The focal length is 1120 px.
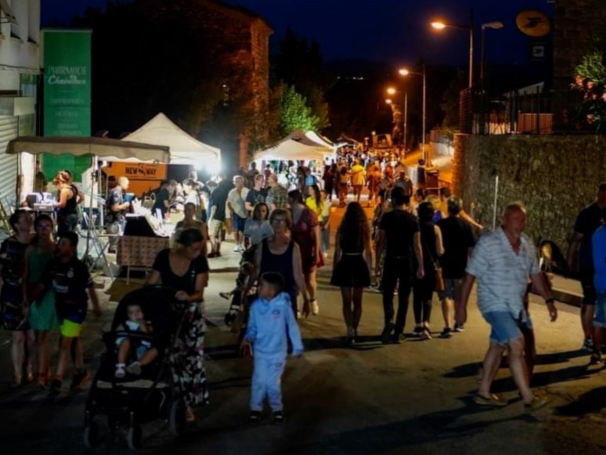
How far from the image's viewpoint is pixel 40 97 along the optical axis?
27921 mm

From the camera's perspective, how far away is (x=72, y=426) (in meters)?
8.45

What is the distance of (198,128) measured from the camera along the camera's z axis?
4213 centimetres

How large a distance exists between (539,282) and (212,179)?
21617 mm

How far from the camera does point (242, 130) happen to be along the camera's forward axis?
49626 millimetres

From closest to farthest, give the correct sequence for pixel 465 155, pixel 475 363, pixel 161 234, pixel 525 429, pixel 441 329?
pixel 525 429 < pixel 475 363 < pixel 441 329 < pixel 161 234 < pixel 465 155

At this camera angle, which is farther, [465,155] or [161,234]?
[465,155]

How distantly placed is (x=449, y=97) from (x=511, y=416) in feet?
214

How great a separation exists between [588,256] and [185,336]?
4.78 meters

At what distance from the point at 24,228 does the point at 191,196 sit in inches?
612

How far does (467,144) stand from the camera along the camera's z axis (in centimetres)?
2986

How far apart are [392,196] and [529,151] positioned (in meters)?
10.7

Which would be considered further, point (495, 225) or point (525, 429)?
point (495, 225)

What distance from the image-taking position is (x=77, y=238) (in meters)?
9.90

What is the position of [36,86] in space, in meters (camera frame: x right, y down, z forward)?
(-6.34, -3.35, 27.03)

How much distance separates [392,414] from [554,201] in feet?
42.2

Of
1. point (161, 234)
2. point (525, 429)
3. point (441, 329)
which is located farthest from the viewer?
point (161, 234)

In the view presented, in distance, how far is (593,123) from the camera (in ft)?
65.7

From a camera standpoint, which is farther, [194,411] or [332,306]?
[332,306]

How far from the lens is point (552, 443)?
8.00 m

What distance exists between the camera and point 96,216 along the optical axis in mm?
22773

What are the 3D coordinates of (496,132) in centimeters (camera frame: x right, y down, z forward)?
(463, -226, 2671)

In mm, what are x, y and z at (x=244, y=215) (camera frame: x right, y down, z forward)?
(-1106, -229, 21209)
